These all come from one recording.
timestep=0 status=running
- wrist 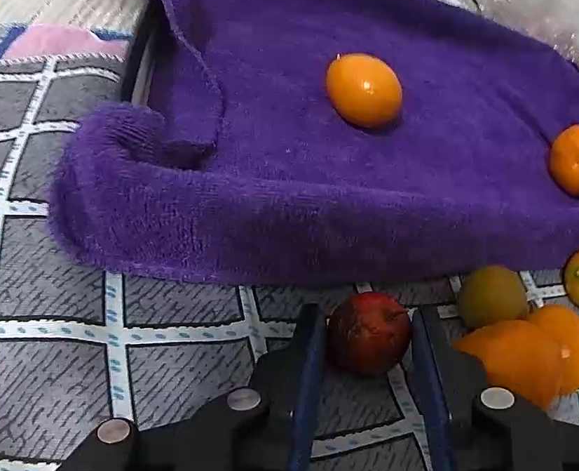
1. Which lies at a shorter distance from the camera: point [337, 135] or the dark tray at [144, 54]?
The dark tray at [144, 54]
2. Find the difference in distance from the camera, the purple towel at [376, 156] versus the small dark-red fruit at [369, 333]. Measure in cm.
Approximately 7.4 centimeters
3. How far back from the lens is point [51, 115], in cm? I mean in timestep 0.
Approximately 14.9 centimeters
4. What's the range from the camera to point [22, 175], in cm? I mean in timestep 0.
Approximately 13.0 centimeters
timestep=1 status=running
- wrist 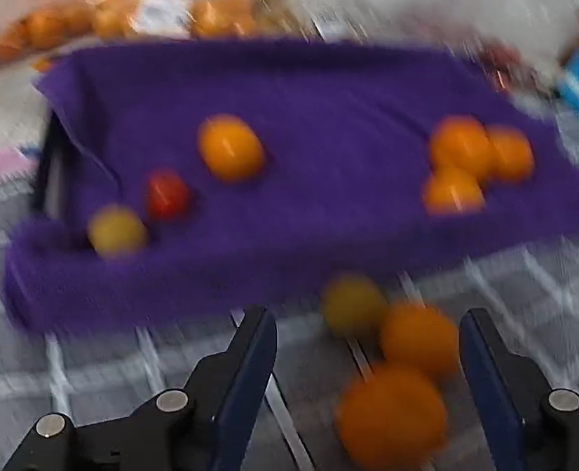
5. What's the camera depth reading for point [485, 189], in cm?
Approximately 26.4 centimeters
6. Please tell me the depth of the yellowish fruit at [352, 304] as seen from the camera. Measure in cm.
Approximately 17.2 centimeters
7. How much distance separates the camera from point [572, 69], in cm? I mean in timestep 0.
Approximately 29.0 centimeters
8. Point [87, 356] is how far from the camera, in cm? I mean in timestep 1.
Approximately 15.9 centimeters
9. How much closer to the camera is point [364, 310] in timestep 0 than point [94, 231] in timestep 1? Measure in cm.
6.2 centimeters
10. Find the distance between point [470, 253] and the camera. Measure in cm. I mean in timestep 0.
Approximately 14.6 centimeters
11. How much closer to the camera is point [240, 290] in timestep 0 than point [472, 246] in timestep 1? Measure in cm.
7.8 centimeters
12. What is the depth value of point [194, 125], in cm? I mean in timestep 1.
Approximately 27.1 centimeters
